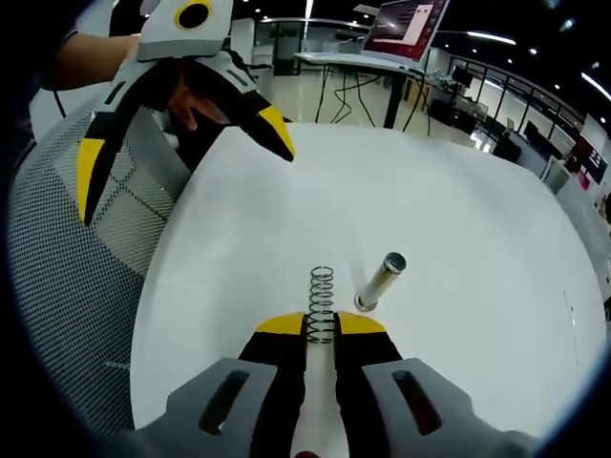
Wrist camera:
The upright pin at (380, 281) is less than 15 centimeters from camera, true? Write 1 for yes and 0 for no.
1
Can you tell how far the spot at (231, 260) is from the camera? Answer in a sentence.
It's 15.6 centimeters away.
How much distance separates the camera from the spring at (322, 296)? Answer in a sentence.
The spring at (322, 296) sits about 14.1 centimeters away.
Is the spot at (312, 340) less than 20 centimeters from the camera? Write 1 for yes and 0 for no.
1
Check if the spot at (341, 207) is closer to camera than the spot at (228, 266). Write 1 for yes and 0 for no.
0
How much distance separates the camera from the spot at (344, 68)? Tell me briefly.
Somewhere near 30.9 centimeters.
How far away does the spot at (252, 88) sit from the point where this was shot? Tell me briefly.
13.8 centimeters, roughly.
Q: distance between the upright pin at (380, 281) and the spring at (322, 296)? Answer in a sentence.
The distance is about 5.1 centimeters.
